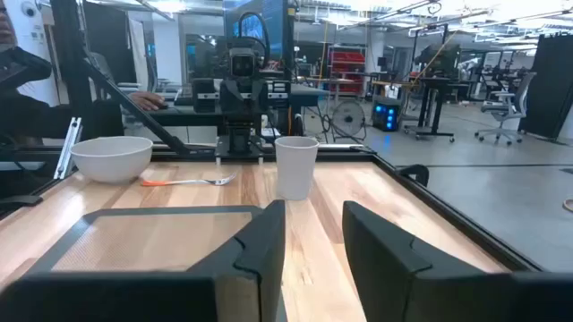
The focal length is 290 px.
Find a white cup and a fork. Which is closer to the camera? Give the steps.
White cup: pixel (297, 148), depth: about 51.1 cm
Fork: pixel (218, 182), depth: about 61.7 cm
Depths: 51.1 < 61.7
Closer: white cup
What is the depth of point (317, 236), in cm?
44.1
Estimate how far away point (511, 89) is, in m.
4.827
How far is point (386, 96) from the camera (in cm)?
484.9
